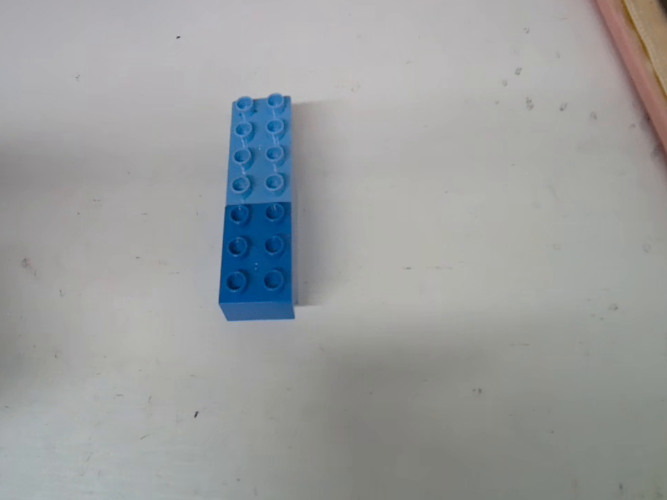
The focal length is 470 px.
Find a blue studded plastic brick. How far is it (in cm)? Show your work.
Location: (261, 116)
Edges: (230, 149), (291, 148)
Size in the image = sqrt((291 - 230)^2 + (149 - 148)^2) = 61 px
Real size: about 2.8 cm
Distance from the camera = focal length * real size / size in the image = 470 * 2.8 / 61 = 21.6 cm
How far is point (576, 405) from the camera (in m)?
0.188
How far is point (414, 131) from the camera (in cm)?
23.5
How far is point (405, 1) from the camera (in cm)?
26.0
